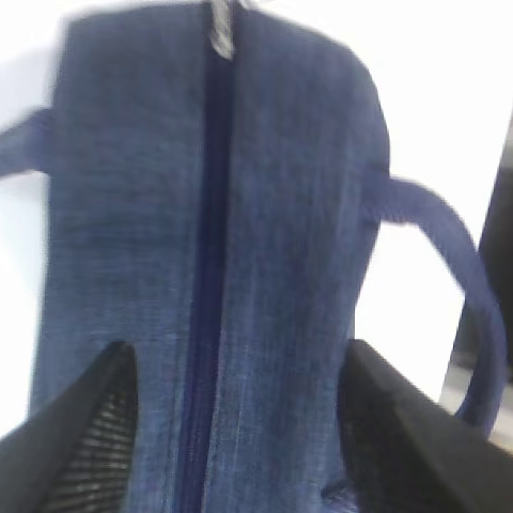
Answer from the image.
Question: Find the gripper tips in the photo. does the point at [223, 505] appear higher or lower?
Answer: Lower.

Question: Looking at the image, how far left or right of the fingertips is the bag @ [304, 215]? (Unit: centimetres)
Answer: Right 2.1 centimetres.

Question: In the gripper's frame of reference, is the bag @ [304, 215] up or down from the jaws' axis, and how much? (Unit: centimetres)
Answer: Up 2.3 centimetres.

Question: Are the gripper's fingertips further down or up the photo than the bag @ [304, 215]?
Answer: Down.

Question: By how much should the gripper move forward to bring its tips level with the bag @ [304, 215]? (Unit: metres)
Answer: 0.062 metres.

